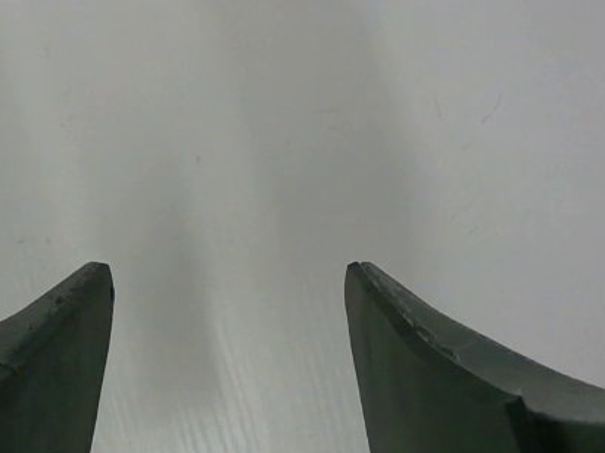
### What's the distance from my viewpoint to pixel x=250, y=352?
25.6 cm.

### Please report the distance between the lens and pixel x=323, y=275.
27.0 cm.

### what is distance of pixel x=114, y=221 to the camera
24.5 cm.

